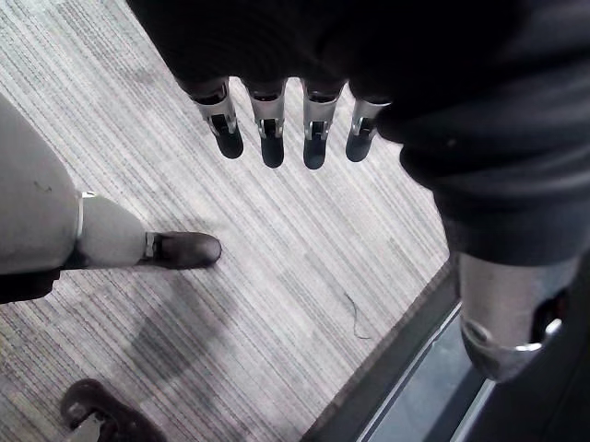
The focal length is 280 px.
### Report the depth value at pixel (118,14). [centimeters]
50.5cm

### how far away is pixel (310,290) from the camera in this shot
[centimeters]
56.5cm

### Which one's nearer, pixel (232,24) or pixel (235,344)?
Pixel (232,24)

